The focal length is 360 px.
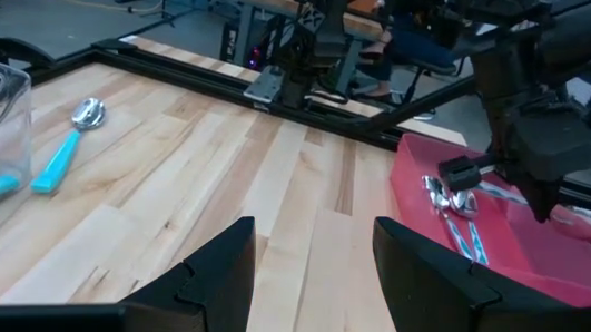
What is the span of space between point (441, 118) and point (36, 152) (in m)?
3.359

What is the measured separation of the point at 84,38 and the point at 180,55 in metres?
2.699

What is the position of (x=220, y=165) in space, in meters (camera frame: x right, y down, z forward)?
(-0.098, -0.001, 0.470)

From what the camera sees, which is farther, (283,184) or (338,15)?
(338,15)

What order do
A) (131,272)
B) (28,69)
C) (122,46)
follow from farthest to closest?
(122,46) → (28,69) → (131,272)

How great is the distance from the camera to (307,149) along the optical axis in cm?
56.3

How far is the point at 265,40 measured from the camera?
257.0 centimetres

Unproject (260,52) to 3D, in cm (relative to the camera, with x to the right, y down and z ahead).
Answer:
(-24.1, -78.3, 250.0)

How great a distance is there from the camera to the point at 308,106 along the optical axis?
0.652 m

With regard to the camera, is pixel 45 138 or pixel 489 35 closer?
pixel 489 35

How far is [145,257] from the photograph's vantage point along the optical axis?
0.319 metres

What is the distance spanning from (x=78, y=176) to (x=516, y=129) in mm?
454

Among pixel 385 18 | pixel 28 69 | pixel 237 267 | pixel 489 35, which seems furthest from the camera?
pixel 385 18

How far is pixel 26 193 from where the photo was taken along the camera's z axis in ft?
1.131

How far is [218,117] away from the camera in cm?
57.9

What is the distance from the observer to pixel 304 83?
2.023ft

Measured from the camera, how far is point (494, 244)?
0.476 m

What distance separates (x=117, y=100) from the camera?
54.0 cm

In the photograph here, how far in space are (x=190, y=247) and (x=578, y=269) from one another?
0.414 m

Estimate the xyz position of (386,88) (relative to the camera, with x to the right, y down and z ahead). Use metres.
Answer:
(0.680, -0.579, 2.730)

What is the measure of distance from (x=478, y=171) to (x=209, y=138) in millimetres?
344

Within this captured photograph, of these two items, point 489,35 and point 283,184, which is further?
point 283,184

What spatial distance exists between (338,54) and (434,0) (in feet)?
5.114
